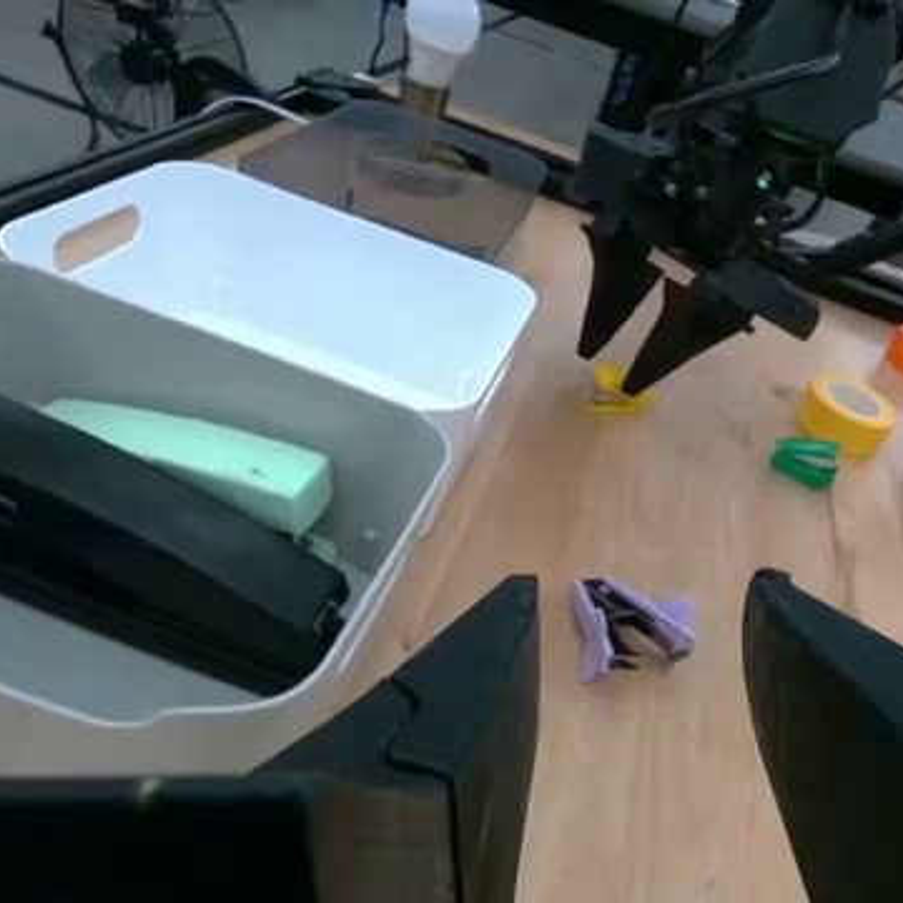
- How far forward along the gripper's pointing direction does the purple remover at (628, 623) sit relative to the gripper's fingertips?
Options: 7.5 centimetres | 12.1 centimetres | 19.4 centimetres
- 19.4 centimetres
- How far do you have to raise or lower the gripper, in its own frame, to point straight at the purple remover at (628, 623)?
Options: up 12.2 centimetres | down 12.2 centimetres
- down 12.2 centimetres
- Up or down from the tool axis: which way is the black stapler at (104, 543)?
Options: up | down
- down
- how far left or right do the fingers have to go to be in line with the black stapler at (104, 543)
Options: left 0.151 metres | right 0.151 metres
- left 0.151 metres
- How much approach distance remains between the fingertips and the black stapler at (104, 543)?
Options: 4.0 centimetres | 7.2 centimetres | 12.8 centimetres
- 12.8 centimetres
